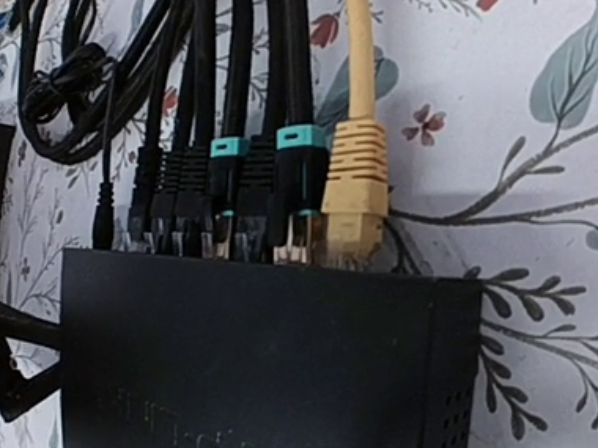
Euclidean distance the tan-yellow plug located at x=354, y=190 to the spot at x=358, y=257:
15 millimetres
est. distance the spot at x=402, y=299 to the spot at x=92, y=263:
123 millimetres
true distance the spot at x=394, y=76 to the spot at x=332, y=38:
27 millimetres
depth at the tan-yellow plug located at x=354, y=190:
119 millimetres
